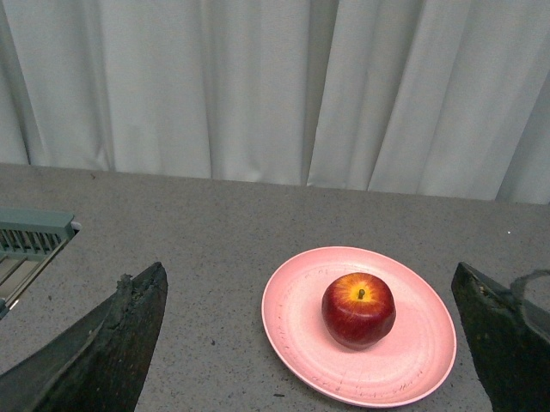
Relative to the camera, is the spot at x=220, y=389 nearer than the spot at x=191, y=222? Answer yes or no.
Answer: Yes.
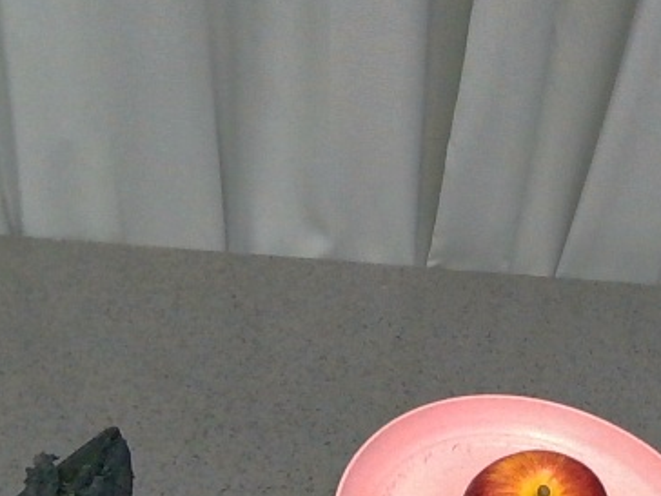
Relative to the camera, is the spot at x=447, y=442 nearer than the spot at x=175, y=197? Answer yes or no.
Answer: Yes.
